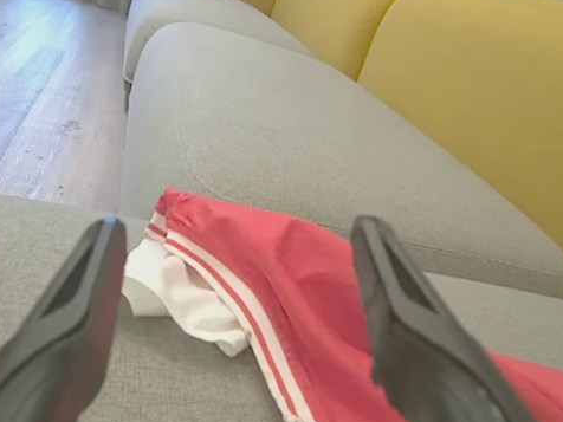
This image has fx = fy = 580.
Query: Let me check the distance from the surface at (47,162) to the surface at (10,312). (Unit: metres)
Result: 1.108 metres.
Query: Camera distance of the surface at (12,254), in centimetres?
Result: 30.8 centimetres.
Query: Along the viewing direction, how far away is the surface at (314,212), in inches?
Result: 24.7 inches.
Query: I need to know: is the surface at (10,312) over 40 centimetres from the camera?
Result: No.
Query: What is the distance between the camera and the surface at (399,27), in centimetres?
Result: 153.5 centimetres.
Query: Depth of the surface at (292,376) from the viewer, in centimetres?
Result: 27.5 centimetres.
